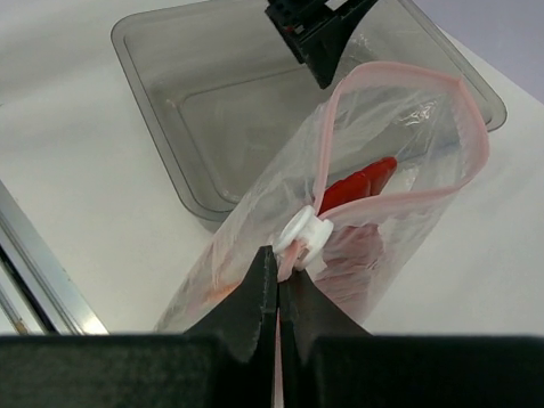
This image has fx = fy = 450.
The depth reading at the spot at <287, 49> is sixty-seven centimetres.
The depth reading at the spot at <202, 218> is fifty-one centimetres.
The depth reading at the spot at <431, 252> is fifty-three centimetres.
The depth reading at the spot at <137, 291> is forty-six centimetres.
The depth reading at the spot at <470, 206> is fifty-seven centimetres.
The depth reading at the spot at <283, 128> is fifty-nine centimetres.
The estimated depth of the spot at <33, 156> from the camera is fifty-two centimetres.
